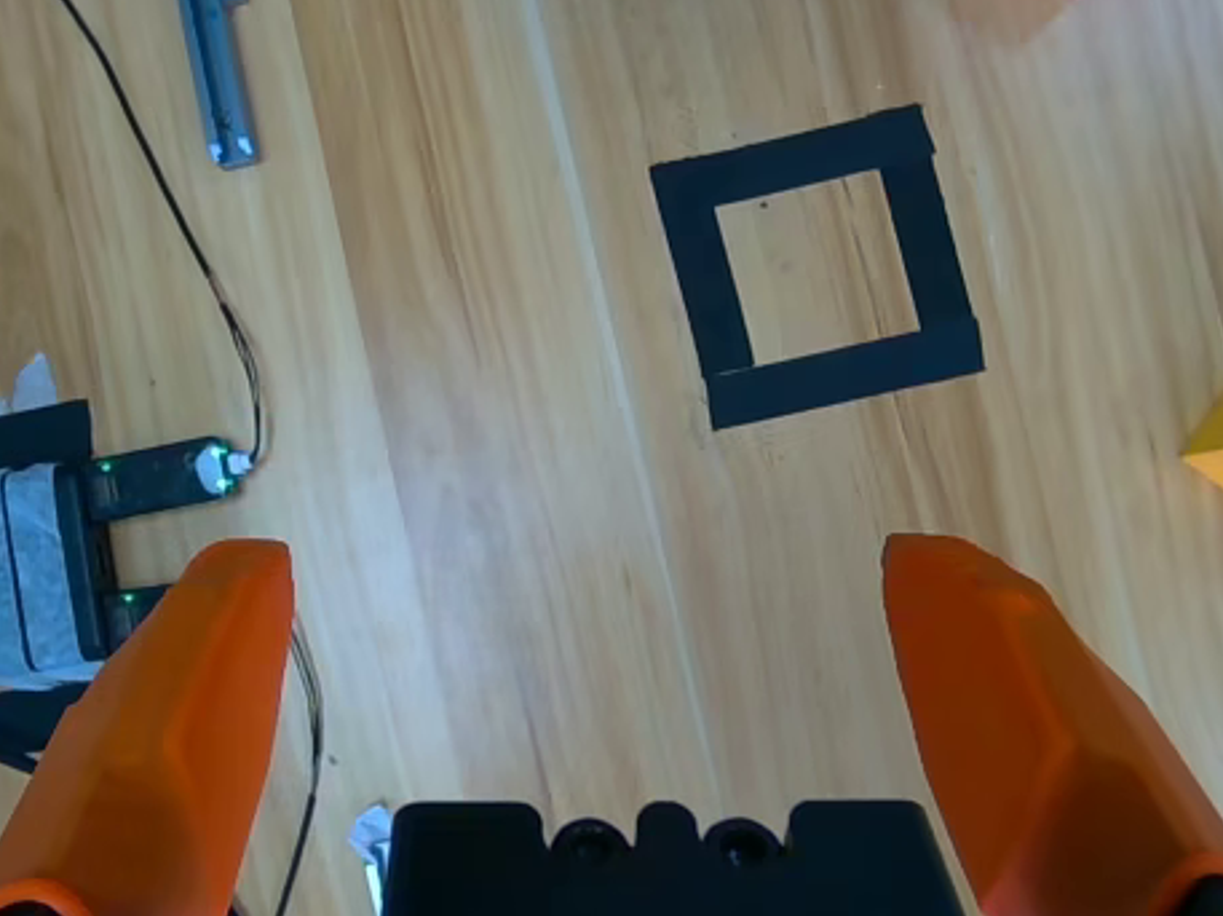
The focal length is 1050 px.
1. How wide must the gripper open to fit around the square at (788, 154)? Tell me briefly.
Around 101 millimetres across.
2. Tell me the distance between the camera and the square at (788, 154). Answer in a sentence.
It's roughly 389 millimetres from the lens.
